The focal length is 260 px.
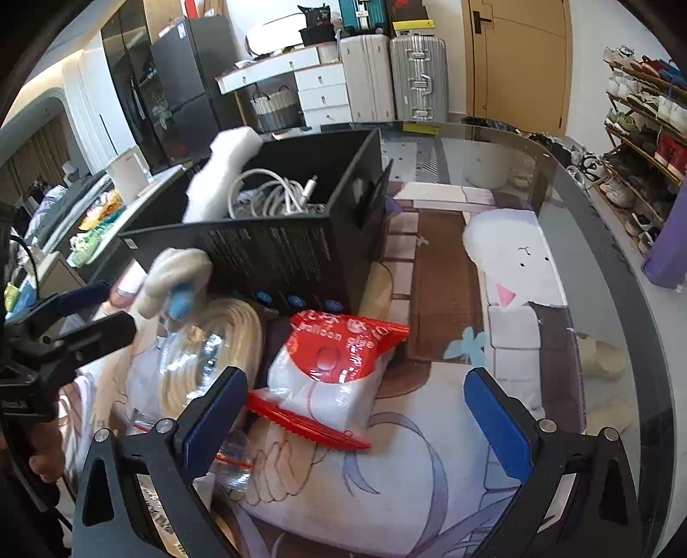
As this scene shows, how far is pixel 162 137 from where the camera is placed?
175.8 cm

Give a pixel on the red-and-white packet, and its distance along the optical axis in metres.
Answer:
(331, 369), 0.112 metres

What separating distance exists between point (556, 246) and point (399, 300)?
15.8cm

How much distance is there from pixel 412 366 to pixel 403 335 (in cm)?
1.9

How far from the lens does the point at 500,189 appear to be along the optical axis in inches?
9.45

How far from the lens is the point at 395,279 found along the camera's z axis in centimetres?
16.9

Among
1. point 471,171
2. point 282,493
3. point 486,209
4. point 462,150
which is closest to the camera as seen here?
point 282,493

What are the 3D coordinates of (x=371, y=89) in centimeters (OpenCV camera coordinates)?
(9.6, -135.0, 132.0)

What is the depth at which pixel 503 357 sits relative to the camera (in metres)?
0.125

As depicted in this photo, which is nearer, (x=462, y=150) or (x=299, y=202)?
(x=299, y=202)

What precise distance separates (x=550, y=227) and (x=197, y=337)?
0.985 ft

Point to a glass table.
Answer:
(601,241)

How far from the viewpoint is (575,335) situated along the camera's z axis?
0.123 meters

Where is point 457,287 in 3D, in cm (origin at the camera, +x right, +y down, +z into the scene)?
(6.4, -0.6, 15.9)

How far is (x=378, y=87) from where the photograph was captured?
51.18 inches

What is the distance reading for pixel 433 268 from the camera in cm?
17.1

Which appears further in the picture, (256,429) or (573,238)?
(573,238)

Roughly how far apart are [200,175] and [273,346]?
0.470ft

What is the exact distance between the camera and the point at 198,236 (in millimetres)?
117
